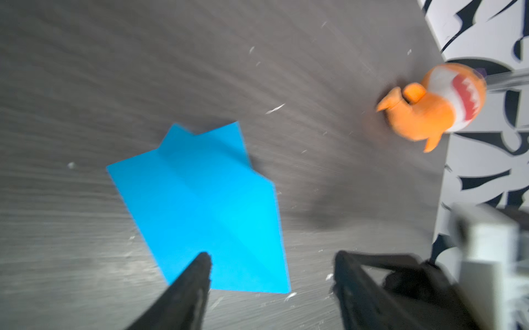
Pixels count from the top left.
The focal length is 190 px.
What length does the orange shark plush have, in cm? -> 17.9 centimeters
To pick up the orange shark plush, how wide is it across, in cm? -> 10.5 centimeters
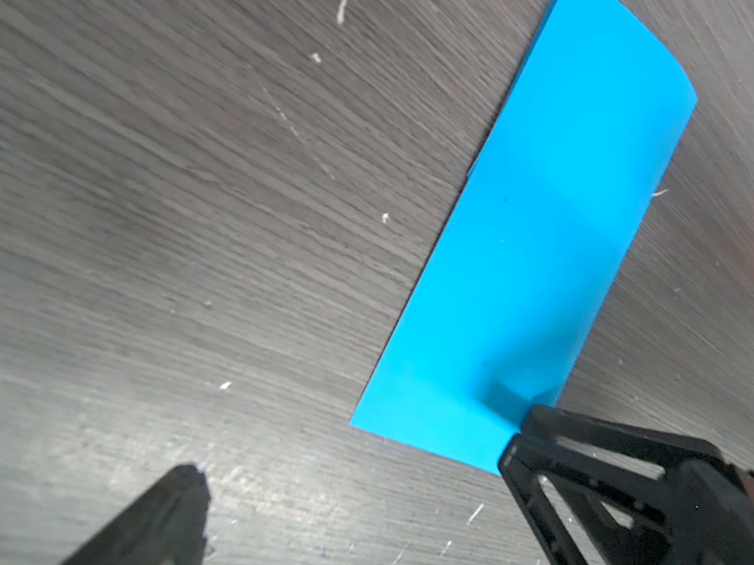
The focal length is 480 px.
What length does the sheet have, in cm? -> 21.0 centimeters
